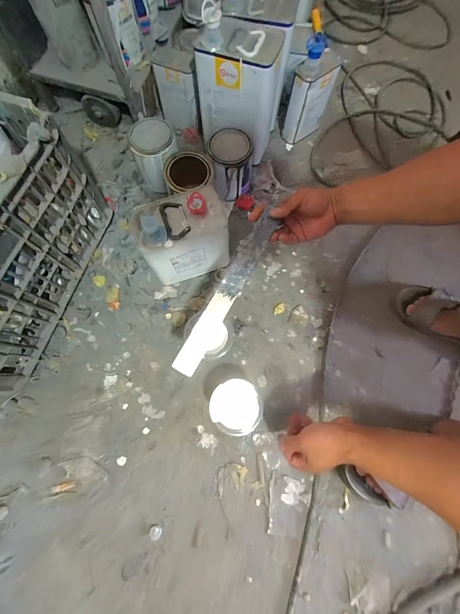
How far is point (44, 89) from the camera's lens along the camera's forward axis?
0.708 m

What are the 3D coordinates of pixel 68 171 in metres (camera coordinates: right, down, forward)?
(-0.298, -0.252, 0.488)

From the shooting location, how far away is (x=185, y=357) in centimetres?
39.3

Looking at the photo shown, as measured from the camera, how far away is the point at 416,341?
0.609m

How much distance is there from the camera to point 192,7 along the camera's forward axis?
0.701 metres

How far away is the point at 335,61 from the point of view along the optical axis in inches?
24.09

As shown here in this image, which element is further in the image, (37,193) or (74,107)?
(74,107)

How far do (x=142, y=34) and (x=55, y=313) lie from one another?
0.705 meters

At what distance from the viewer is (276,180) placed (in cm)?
72.8

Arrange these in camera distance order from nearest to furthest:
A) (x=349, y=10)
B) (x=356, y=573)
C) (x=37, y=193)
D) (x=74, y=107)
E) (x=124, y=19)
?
(x=37, y=193)
(x=356, y=573)
(x=124, y=19)
(x=74, y=107)
(x=349, y=10)

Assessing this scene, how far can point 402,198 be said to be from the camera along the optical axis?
0.371 m

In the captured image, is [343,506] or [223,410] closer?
[223,410]

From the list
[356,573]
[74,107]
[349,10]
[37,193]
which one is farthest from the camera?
[349,10]

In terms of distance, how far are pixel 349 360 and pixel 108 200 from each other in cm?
69.4

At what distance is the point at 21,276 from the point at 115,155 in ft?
1.541

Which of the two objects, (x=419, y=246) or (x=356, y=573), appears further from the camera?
(x=419, y=246)

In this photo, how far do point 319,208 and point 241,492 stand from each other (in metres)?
0.542

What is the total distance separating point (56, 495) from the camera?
538 millimetres

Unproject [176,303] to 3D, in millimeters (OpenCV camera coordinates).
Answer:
(-123, -11, 622)

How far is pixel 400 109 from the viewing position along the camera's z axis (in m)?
0.801

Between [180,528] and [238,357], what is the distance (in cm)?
33.6

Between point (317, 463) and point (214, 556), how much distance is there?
315 mm

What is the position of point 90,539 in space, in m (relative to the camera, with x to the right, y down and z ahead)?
(-0.259, 0.427, 0.521)
